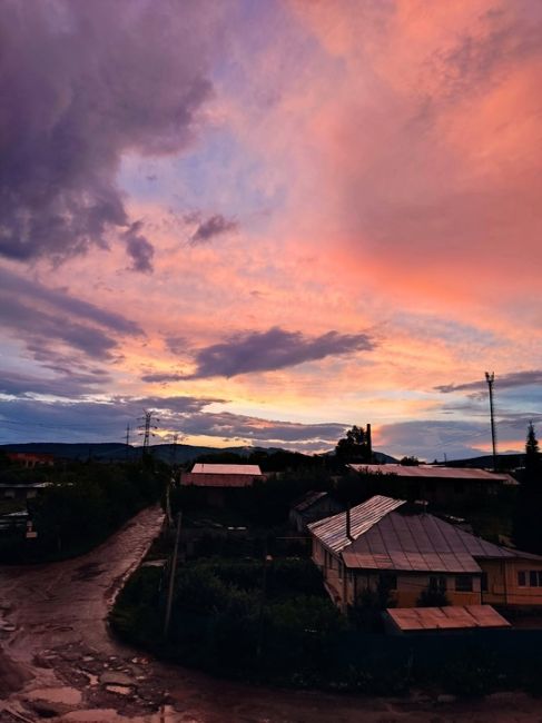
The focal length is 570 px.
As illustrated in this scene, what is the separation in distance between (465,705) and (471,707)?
0.68 ft

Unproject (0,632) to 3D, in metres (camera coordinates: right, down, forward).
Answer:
(-12.76, 12.79, 26.94)

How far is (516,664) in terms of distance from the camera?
70.0 ft

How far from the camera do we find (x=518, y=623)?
2827 centimetres

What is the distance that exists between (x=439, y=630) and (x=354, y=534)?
28.4 ft

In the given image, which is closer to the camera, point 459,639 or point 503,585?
point 459,639

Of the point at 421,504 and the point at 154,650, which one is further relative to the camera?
the point at 421,504

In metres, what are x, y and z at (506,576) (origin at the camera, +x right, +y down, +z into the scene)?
(12.46, 11.37, 30.14)

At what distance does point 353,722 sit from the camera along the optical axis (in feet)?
59.0

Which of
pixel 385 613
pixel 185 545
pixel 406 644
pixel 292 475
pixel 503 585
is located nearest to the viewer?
pixel 406 644

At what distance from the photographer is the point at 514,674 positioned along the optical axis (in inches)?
828

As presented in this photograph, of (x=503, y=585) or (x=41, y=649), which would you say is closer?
(x=41, y=649)

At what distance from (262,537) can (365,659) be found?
26.4m

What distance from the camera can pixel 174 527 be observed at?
53469mm

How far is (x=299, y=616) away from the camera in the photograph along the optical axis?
2322 cm

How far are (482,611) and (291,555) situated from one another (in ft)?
68.6

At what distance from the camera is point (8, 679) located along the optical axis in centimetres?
2097

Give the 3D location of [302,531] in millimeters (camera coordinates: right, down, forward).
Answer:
(2739, 14919, 50188)

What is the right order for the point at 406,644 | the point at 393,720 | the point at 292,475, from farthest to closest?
the point at 292,475 > the point at 406,644 > the point at 393,720

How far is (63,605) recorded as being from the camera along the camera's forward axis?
32.2 meters

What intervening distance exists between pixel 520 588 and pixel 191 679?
59.8 feet

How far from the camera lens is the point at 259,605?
23641mm

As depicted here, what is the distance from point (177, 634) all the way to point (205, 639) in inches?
59.4
